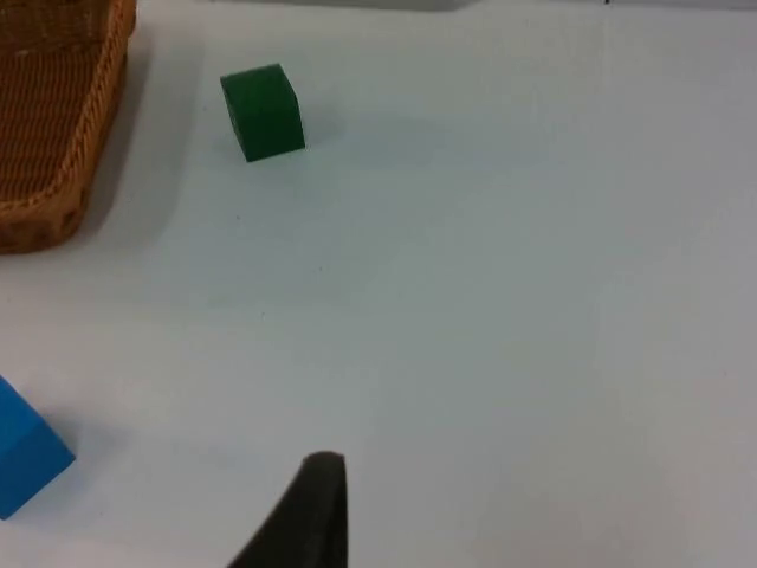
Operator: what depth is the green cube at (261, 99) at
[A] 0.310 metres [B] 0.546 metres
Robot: [B]
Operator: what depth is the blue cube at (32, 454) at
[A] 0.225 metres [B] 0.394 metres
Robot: [B]
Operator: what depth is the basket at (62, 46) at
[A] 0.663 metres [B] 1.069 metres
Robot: [A]
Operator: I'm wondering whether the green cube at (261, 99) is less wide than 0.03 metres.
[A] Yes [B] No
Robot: [B]
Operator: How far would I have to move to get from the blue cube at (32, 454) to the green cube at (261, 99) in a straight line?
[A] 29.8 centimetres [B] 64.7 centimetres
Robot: [A]
